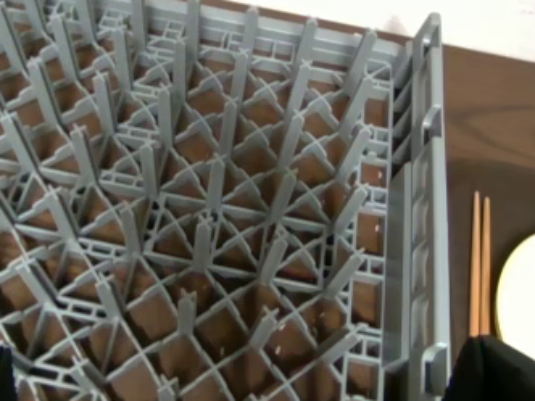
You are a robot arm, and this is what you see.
gripper lateral delta to the grey dish rack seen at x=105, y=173 (cm; use signs: + is right)	-11
the grey dish rack distance to camera (cm)	46
